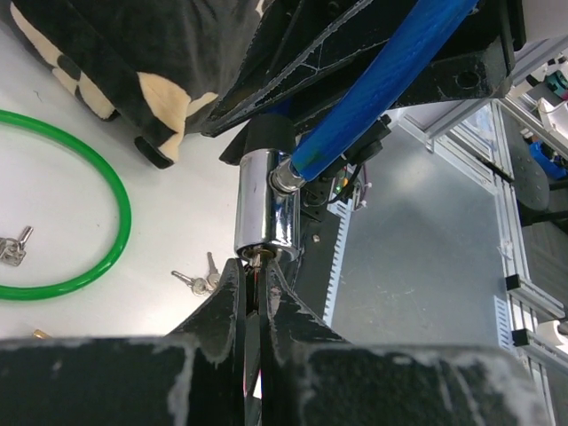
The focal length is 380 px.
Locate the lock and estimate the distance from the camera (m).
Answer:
(265, 200), 0.138 m

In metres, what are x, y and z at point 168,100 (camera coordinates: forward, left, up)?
(0.385, 0.119, 0.115)

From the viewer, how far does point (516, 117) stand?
1.225m

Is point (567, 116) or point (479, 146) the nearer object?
point (479, 146)

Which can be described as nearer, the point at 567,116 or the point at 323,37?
the point at 323,37

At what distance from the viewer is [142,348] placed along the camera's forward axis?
0.034 metres

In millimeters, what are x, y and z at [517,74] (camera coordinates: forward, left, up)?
(730, -430, 256)

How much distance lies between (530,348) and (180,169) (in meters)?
0.652

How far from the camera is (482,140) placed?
3.302ft

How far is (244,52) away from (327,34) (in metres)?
0.382

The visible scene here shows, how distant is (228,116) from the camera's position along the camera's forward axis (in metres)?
0.173

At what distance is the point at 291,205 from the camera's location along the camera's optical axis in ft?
0.464

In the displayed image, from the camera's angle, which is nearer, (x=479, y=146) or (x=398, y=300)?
(x=398, y=300)

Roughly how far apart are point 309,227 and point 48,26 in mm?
384

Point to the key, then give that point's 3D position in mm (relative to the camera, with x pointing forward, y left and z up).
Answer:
(259, 257), at (134, 9, -16)

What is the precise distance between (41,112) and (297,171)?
16.15 inches

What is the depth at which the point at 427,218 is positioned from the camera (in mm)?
722

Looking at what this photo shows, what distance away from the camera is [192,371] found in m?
0.034

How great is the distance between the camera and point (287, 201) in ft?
0.461
